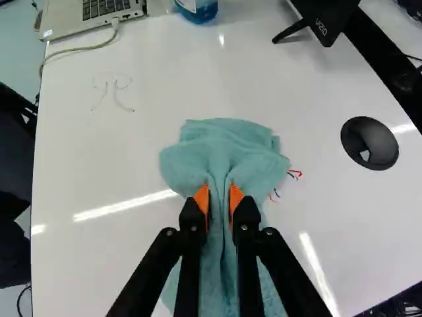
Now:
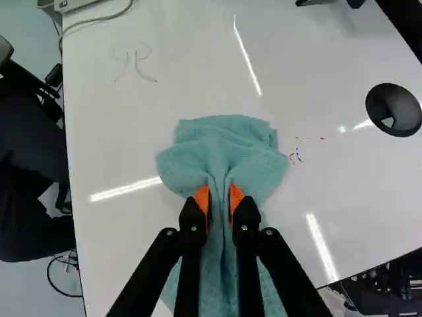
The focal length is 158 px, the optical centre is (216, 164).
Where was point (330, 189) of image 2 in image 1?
[309, 227]
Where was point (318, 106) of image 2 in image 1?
[294, 139]
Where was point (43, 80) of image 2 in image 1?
[33, 98]
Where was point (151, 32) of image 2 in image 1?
[133, 64]
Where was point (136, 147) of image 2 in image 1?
[105, 180]
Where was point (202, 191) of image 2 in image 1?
moved
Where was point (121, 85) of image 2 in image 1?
[97, 114]
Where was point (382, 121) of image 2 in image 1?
[358, 154]
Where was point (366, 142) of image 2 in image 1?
[343, 176]
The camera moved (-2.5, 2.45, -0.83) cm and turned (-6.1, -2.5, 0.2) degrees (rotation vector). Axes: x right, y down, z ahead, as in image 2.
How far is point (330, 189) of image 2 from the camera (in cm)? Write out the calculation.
Same point in image 1: (309, 227)
Lens distortion: small
With the camera's turn undone = (309, 227) rotated by (6.1, 2.5, -0.2) degrees = (315, 209)
Shift in y = 209 - 189 = 20 px
Pixels from centre = 209 - 164 = 45 px
Depth = (focal length * move down - pixels from centre * move ahead) / shift = (158 * 2.45 - 45 * (-0.83)) / 20 = (387.1 - (-37.35)) / 20 = 424.45 / 20 = 21.2 cm
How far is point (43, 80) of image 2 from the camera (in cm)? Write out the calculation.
Same point in image 1: (33, 98)
Lens distortion: too large to triangulate
Depth ≈ 121.8 cm
